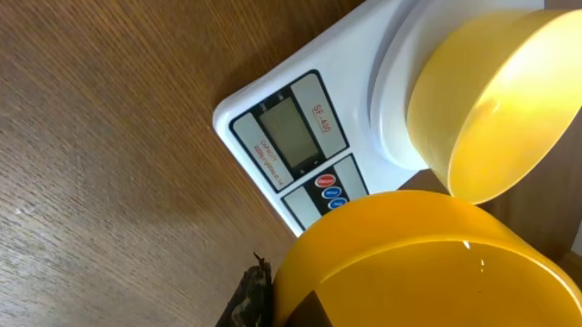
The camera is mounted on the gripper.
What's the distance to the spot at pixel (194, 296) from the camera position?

28.7 cm

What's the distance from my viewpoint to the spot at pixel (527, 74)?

25.1 cm

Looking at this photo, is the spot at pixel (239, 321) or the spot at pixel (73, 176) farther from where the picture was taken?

the spot at pixel (73, 176)

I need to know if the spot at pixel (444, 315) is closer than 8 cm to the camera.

nope

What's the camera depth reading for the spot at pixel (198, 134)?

21.2 cm

